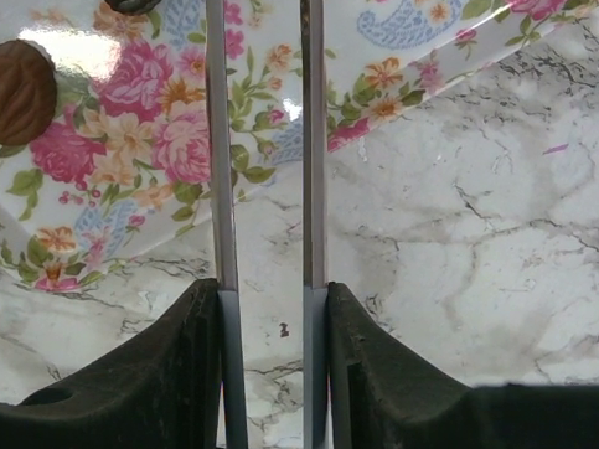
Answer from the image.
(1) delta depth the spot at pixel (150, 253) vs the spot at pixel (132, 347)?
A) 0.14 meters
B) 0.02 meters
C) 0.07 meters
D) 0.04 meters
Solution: A
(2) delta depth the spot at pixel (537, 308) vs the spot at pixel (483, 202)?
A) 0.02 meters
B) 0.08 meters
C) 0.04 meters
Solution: C
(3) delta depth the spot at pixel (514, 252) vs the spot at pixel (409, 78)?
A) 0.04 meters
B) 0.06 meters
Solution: B
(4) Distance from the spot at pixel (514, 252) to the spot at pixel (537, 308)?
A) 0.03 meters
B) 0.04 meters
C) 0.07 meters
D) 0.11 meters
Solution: B
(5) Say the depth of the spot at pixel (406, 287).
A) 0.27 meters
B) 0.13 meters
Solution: A
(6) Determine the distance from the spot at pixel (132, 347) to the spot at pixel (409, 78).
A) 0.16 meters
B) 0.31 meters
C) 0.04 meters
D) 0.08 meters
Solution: A
